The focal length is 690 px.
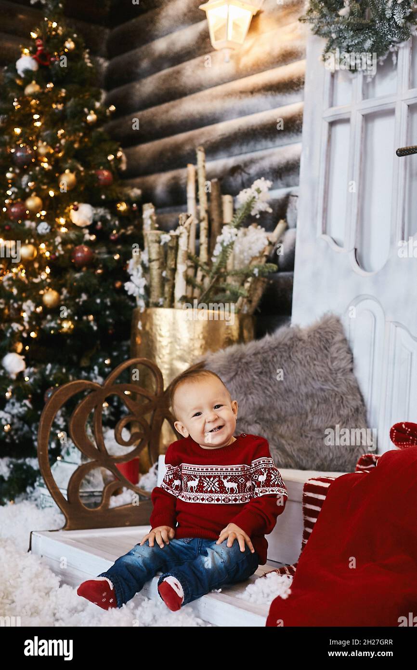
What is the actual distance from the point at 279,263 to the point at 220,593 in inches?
65.8

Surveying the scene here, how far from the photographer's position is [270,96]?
3115 millimetres

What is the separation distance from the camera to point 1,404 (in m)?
3.36

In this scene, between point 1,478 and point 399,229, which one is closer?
point 399,229

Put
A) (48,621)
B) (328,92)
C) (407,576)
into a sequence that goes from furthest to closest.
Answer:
(328,92) → (48,621) → (407,576)

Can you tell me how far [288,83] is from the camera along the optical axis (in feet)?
9.96

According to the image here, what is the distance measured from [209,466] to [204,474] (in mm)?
24

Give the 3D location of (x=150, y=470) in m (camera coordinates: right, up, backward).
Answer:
(-0.22, -0.51, -2.62)

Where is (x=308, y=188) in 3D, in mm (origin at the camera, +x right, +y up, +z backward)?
(375, 546, -2590)

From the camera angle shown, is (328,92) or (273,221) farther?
(273,221)

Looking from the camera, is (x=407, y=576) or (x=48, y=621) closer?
(x=407, y=576)

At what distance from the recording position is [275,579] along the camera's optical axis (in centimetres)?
170

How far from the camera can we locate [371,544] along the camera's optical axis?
1517 mm

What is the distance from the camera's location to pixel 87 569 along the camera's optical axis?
203 centimetres

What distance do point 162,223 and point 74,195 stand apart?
1.71ft

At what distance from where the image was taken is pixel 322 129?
256 centimetres

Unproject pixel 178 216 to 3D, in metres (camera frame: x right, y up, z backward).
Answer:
(-0.14, 0.58, -3.39)

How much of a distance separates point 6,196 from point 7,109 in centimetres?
42

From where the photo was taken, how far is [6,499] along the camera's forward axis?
3.08 meters

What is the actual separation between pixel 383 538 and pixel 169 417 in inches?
47.5

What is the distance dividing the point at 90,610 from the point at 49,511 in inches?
41.3

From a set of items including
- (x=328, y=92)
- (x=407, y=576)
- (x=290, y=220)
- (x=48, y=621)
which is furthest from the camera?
(x=290, y=220)

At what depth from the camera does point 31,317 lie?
3.28 m
